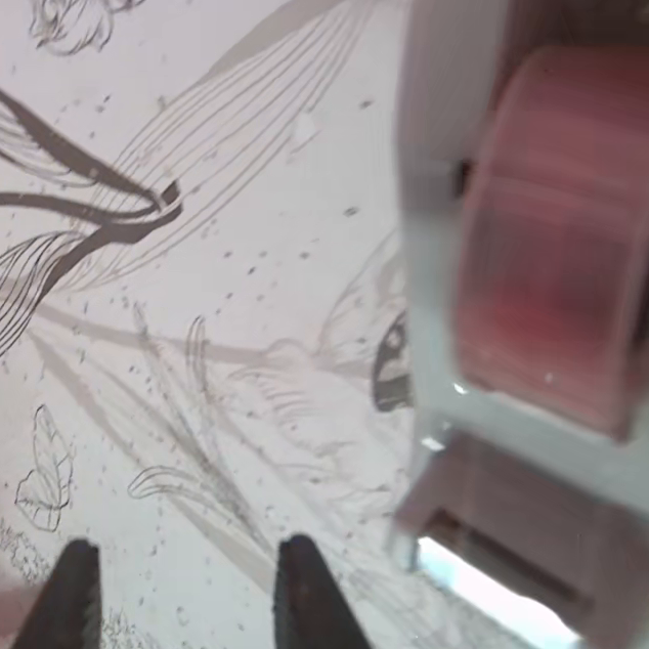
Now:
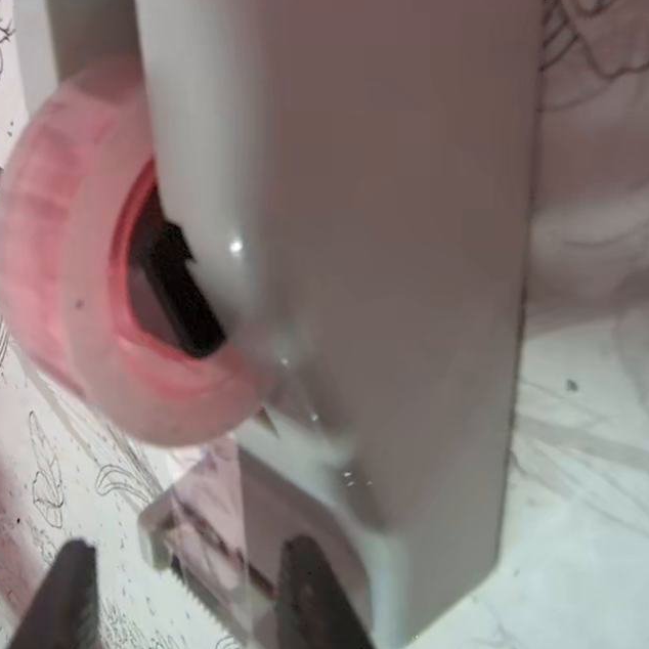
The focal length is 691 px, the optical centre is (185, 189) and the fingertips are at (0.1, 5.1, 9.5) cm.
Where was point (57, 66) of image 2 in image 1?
[503, 41]
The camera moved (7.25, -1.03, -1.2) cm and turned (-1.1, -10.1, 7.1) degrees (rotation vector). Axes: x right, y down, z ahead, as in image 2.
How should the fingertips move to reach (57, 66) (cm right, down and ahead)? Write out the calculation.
In image 1: (503, 41)
Lens distortion: small
Corrected for the turn = (503, 41) rotated by (1.1, 10.1, -7.1) degrees = (642, -40)
Parallax in x = 642 − 57 = 585 px
Pixels from centre = 642 − 185 = 457 px
Depth = (focal length × move right − pixels from centre × move ahead) / parallax = (691 × 7.25 − 457 × (-1.2)) / 585 = (5009.75 − (-548.4)) / 585 = 5558.15 / 585 = 9.5 cm
Right of the camera = (x − centre x) × depth / focal length = (57 − 185) × 9.5 / 691 = -1.8 cm
Down from the camera = (y − centre y) × depth / focal length = (66 − 189) × 9.5 / 691 = -1.7 cm
Offset = (right, down, depth) − fingertips = (-1.8, -1.7, 9.5) − (0.1, 5.1, 9.5) = (-1.9, -6.8, 0.0) cm
Between the fingers? no
